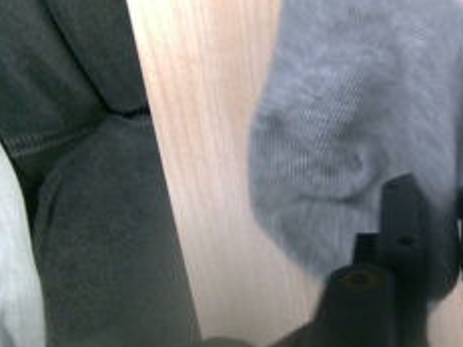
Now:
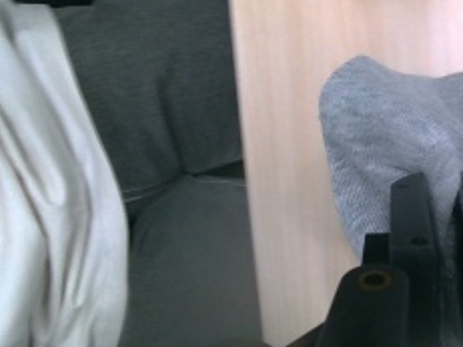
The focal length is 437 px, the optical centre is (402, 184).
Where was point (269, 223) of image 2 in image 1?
[193, 185]
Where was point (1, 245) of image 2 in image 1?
out of view
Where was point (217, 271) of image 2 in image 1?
[158, 244]
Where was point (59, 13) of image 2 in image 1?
out of view
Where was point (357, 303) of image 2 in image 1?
on the gripper
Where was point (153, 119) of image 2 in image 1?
[36, 34]
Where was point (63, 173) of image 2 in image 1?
out of view
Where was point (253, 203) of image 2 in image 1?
[165, 154]
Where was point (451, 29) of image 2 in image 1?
out of view
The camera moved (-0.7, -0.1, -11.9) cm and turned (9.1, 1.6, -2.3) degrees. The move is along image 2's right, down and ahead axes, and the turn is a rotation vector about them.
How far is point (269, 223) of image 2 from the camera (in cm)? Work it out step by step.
Match in image 1: (193, 185)
Lens distortion: small
With the camera's turn undone = (193, 185) rotated by (-9.1, -1.6, 2.3) degrees = (174, 247)
Parallax in x = 174 - 269 = -95 px
Pixels from centre = 174 - 402 = -228 px
Depth = (focal length * move right - pixels from centre * move ahead) / parallax = (437 * (-0.7) - (-228) * (-11.9)) / (-95) = (-305.9 - 2713.2) / (-95) = -3019.1 / (-95) = 31.8 cm
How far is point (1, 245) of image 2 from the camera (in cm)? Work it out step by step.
Match in image 1: out of view, so can't triangulate
Depth ~ 32.7 cm
